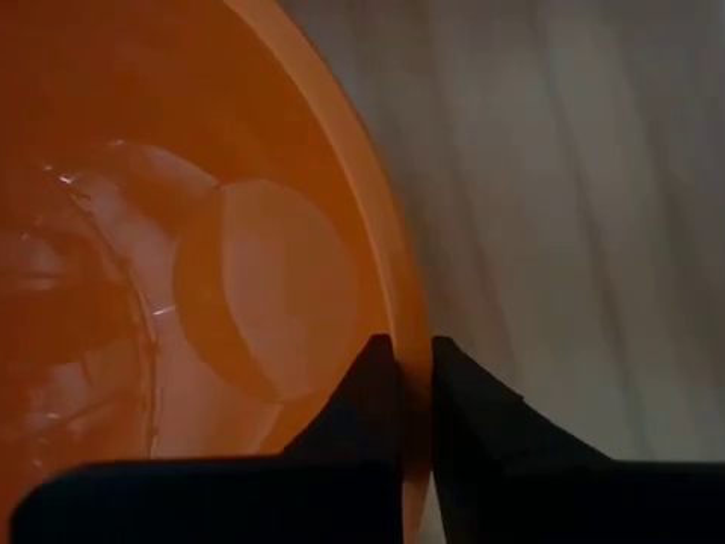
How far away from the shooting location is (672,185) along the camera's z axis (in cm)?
14.6

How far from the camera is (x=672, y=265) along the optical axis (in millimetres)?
148

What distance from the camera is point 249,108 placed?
0.460 ft

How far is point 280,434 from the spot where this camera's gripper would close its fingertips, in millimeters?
75

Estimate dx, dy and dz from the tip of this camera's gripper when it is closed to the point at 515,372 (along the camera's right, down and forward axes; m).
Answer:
(0.042, 0.017, 0.070)

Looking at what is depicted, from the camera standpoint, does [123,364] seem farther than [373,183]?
Yes

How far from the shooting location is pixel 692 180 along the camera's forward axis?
5.63 inches

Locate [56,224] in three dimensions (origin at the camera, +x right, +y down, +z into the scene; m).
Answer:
(-0.106, -0.017, 0.174)

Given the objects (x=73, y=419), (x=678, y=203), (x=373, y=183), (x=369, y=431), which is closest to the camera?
(x=369, y=431)

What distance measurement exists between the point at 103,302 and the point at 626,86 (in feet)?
0.63

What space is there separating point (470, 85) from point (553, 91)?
3.0 cm

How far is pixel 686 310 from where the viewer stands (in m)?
0.15

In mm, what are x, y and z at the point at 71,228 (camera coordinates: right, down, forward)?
(-102, -15, 175)

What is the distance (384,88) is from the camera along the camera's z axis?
197 millimetres

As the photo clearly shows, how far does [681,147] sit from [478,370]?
111mm

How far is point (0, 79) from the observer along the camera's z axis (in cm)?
14.9

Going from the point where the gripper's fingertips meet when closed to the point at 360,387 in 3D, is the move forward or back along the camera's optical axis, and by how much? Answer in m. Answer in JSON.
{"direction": "back", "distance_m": 0.031}

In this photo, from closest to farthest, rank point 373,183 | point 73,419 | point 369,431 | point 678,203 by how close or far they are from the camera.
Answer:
point 369,431 < point 373,183 < point 678,203 < point 73,419

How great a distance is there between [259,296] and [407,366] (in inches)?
3.43

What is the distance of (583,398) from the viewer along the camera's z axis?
0.17 m

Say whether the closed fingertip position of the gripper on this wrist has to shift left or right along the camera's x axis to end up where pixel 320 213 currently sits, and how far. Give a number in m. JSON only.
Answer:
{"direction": "left", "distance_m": 0.028}

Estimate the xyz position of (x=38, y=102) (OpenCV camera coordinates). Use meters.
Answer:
(-0.100, -0.053, 0.156)

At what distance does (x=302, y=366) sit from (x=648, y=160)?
0.418 ft

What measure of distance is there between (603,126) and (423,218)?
0.233ft

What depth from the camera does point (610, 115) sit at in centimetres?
15.3

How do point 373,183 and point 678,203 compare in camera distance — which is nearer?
point 373,183
